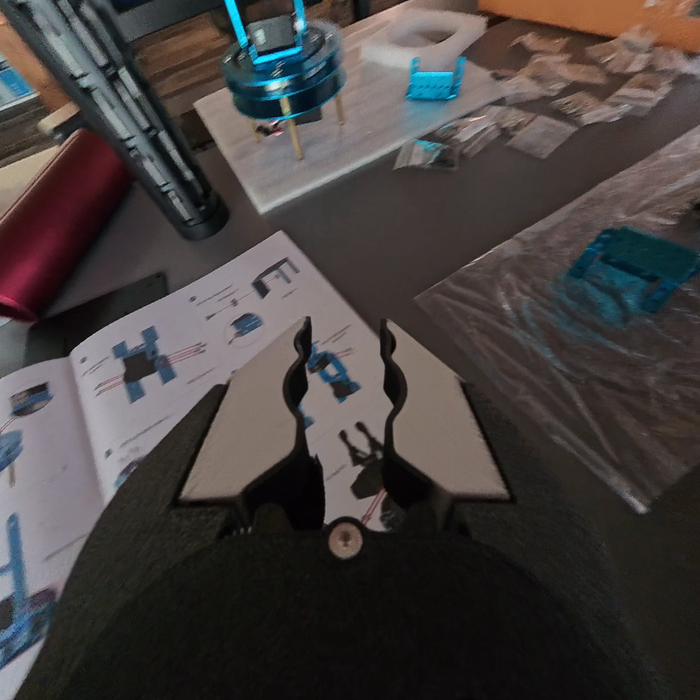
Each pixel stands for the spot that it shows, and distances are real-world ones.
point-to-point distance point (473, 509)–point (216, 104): 0.549m
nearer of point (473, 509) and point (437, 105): Point (473, 509)
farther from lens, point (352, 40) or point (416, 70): Point (352, 40)
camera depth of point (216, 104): 0.408m
